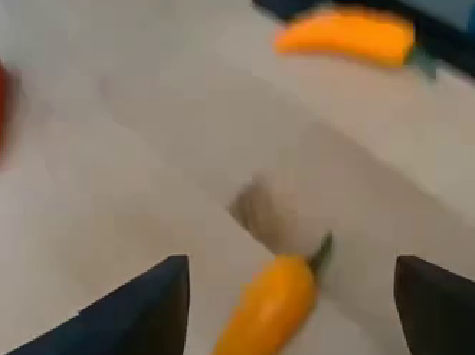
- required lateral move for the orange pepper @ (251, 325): left
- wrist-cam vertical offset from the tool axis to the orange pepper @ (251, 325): down: 1.8 cm
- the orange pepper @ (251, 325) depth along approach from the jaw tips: 0.8 cm
